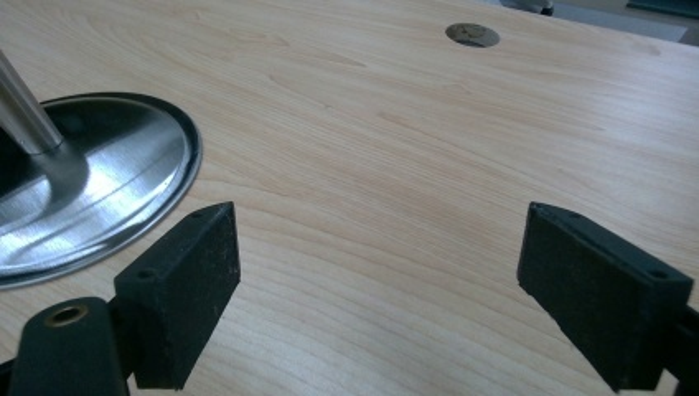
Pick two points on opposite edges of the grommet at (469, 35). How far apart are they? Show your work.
True size ≈ 5.0 cm
Edge pixels: (447, 35), (498, 35)
Apparent size = 498 − 447 = 51 px
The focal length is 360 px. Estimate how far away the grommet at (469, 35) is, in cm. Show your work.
Distance from the camera = focal length × true size ÷ apparent size = 360 × 5.0 ÷ 51 = 35.3 cm
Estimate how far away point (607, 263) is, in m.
0.071
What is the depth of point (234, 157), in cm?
21.1
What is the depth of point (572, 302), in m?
0.082
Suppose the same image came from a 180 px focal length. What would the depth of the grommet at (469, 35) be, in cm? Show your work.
Distance from the camera = focal length × true size ÷ apparent size = 180 × 5.0 ÷ 51 = 17.6 cm
